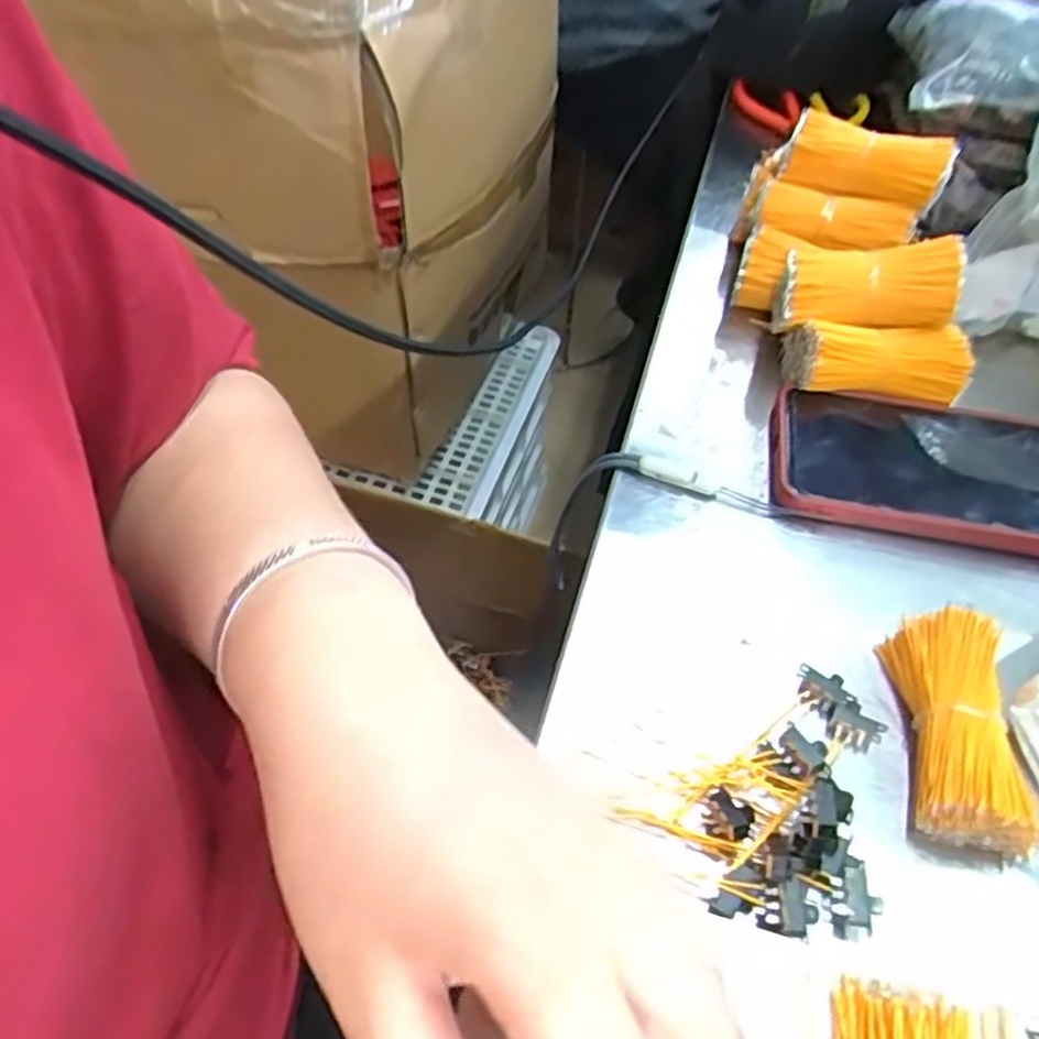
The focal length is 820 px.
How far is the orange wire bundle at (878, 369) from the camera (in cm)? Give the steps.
Opposite edges: (781, 362), (974, 367)
Real size: about 9.6 cm
Size in the image = sqrt((974 - 781)^2 + (367 - 362)^2) = 193 px
Distance from the camera = focal length * real size / size in the image = 820 * 9.6 / 193 = 40.8 cm
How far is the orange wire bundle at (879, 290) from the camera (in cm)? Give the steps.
Opposite edges: (776, 288), (962, 281)
Real size: about 9.2 cm
Size in the image = sqrt((962 - 776)^2 + (288 - 281)^2) = 186 px
Distance from the camera = focal length * real size / size in the image = 820 * 9.2 / 186 = 40.6 cm
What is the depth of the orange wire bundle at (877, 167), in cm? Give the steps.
Opposite edges: (786, 144), (947, 179)
Real size: about 9.0 cm
Size in the image = sqrt((947 - 786)^2 + (179 - 144)^2) = 165 px
Distance from the camera = focal length * real size / size in the image = 820 * 9.0 / 165 = 44.7 cm
